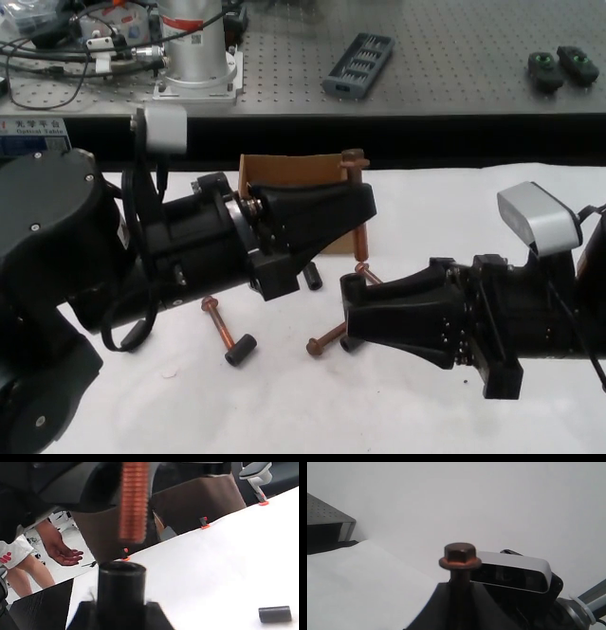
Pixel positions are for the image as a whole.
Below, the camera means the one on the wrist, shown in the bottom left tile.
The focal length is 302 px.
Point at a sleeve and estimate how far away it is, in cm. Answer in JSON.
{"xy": [119, 593], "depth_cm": 10.7}
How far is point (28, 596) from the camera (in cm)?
73.3
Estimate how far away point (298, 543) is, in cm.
50.0
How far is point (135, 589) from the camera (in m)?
0.11
